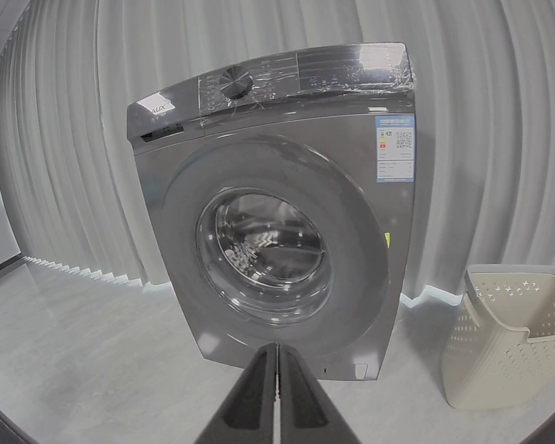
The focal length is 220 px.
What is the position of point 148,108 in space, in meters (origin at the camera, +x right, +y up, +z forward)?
(-0.278, 0.250, 0.393)

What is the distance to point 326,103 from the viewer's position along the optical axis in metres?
0.32

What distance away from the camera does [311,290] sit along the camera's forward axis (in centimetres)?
47.5

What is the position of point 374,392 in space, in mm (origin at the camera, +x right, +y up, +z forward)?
(294, -508, 500)

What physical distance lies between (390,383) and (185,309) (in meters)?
0.68

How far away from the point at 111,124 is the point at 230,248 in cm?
98.9

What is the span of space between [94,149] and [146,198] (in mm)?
930

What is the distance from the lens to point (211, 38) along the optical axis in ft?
2.25

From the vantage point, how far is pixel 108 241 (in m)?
1.19

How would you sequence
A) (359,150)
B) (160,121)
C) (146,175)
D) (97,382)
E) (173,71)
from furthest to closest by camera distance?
1. (173,71)
2. (97,382)
3. (146,175)
4. (160,121)
5. (359,150)

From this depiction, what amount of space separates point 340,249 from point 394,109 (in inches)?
10.60

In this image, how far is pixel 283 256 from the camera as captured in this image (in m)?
0.53

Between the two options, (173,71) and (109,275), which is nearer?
(173,71)

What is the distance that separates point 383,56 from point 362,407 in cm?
82.0

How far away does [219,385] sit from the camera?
58.3 cm

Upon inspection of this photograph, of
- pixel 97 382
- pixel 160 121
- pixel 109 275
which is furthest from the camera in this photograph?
pixel 109 275

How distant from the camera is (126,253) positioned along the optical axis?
1165 millimetres

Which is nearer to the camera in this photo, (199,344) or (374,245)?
(374,245)

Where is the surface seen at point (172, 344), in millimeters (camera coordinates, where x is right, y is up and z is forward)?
(-440, -511, 764)

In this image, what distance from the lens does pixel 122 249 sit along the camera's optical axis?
1158mm

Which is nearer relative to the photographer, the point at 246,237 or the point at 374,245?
the point at 374,245

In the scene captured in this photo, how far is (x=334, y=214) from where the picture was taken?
15.56 inches

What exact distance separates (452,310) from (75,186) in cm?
225.1
